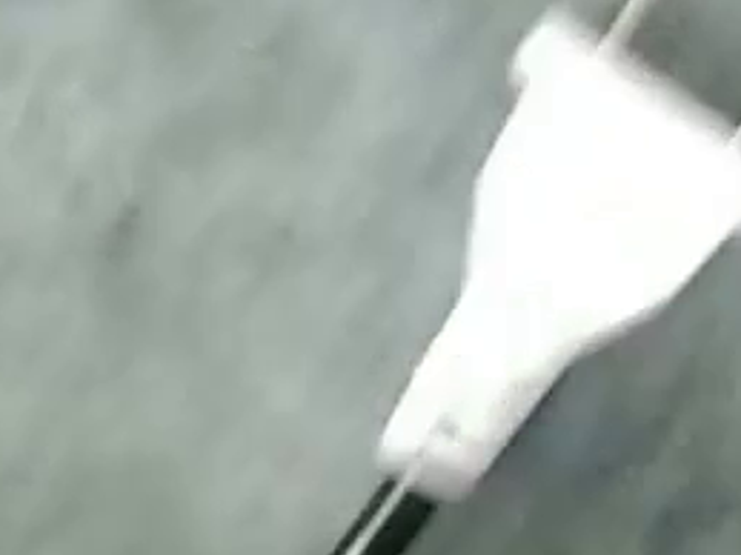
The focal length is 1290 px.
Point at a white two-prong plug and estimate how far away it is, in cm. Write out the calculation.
Position in the image: (599, 221)
Endpoints: (480, 167), (715, 249)
Size in the image = sqrt((715 - 480)**2 + (249 - 167)**2) = 249 px
Physical size ~ 2.1 cm
Depth = focal length * physical size / size in the image = 1290 * 2.1 / 249 = 10.9 cm
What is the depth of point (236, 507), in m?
0.123
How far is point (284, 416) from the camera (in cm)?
12.1
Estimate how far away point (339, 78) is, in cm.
11.3
